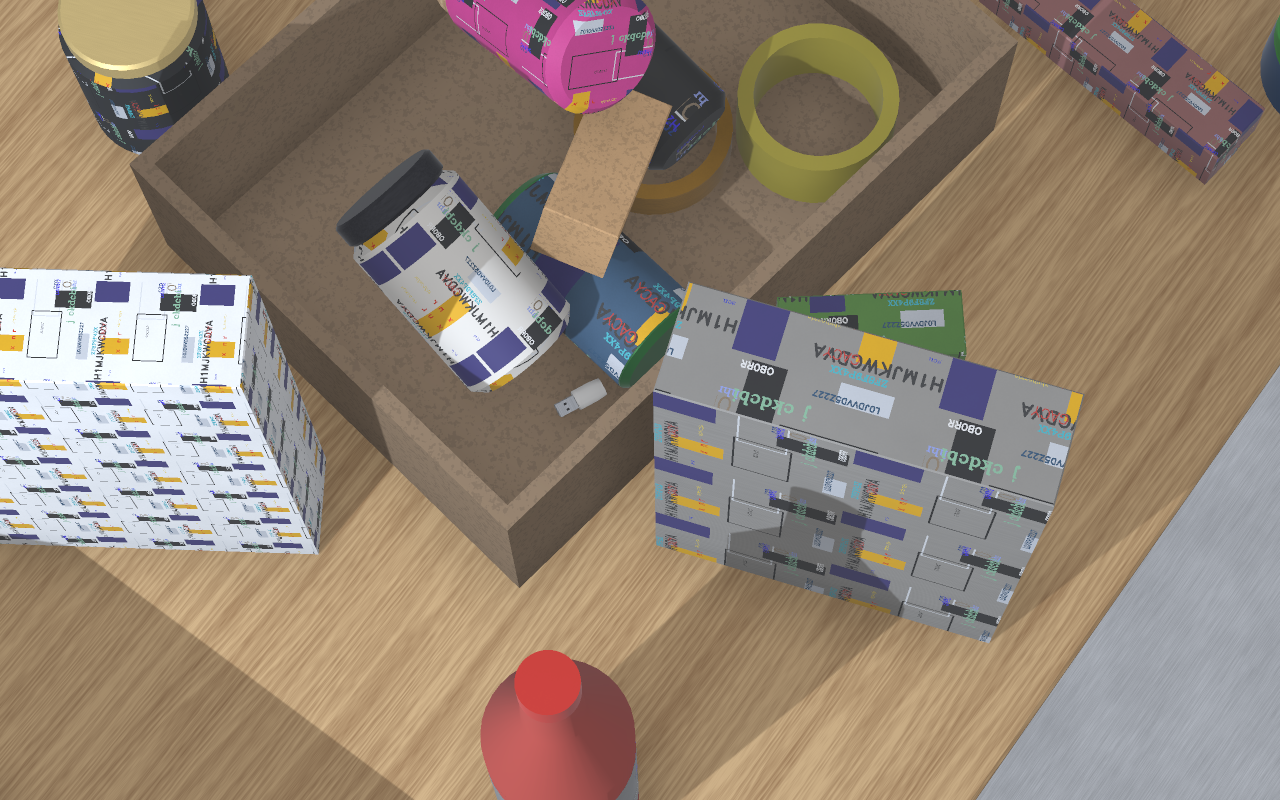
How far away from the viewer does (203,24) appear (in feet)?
5.059

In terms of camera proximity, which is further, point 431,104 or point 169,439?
point 431,104

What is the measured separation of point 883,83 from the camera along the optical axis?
1.580 m

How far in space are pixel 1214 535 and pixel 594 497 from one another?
86.5 cm

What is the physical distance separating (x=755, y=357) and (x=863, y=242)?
30.4 cm

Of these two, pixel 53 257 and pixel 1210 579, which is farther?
pixel 1210 579

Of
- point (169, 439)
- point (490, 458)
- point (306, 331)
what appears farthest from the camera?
point (490, 458)

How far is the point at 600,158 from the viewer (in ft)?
4.869

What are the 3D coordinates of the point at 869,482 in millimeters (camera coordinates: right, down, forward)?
(112, 40, 1316)

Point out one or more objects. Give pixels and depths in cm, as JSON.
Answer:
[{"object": "plug", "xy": [581, 397], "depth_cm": 155.9}, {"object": "box", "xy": [600, 182], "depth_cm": 147.8}]

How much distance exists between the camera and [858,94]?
1631 mm

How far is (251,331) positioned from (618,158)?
0.922ft

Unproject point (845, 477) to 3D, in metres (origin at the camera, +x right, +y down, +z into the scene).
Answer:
(0.101, 0.038, 1.320)

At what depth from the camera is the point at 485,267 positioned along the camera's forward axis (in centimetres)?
147.2

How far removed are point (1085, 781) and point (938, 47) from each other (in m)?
0.798

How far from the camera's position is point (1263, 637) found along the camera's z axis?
219.6 centimetres

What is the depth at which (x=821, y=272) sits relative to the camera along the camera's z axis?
5.082ft

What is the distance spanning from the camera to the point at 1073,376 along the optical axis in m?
1.575
